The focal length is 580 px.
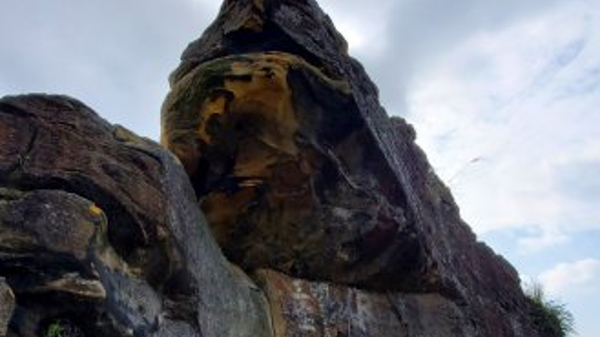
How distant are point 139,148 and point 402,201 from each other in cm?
517

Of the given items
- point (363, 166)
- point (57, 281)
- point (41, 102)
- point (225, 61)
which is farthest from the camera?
point (363, 166)

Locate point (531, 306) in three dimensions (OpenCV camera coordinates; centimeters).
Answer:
(565, 337, 1374)

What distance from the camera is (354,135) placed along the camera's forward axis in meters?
9.77

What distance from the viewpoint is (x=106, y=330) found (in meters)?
5.40

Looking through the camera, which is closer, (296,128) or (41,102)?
(41,102)

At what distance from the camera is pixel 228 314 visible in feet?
24.2

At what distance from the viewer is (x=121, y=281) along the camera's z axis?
575cm

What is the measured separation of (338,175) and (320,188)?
0.36 meters

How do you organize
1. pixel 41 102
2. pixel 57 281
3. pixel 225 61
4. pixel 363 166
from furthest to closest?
pixel 363 166 > pixel 225 61 > pixel 41 102 > pixel 57 281

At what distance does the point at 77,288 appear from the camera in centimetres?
506

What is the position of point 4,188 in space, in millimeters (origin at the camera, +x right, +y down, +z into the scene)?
(-2678, 190, 5323)

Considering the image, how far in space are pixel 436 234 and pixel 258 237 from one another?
437 centimetres

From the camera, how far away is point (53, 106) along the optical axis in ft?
20.3

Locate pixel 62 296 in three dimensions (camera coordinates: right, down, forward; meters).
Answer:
(-2.07, 1.12, 5.03)

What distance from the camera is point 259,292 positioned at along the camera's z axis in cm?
856

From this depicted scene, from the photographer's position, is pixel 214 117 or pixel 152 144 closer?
pixel 152 144

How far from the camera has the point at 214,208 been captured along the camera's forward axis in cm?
886

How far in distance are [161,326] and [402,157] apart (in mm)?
6887

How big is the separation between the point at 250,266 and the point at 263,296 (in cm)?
67

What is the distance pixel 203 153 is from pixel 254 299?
2.31 meters

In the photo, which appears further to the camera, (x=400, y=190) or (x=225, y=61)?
(x=400, y=190)

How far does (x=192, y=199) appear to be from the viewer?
304 inches
